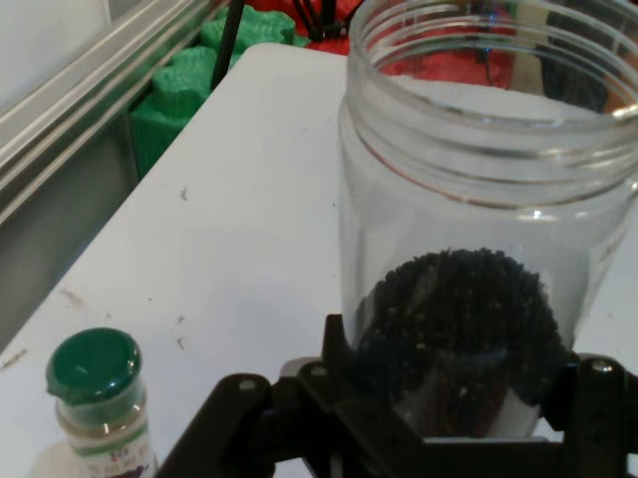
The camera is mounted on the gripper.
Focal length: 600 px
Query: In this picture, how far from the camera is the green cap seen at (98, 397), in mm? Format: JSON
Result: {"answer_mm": 241}
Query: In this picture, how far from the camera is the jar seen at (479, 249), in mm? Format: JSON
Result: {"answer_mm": 120}
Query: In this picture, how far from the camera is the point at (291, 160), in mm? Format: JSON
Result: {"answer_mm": 543}
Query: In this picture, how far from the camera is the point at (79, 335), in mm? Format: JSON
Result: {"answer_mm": 258}
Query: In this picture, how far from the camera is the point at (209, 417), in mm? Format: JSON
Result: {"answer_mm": 119}
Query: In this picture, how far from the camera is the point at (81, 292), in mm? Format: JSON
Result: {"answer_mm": 408}
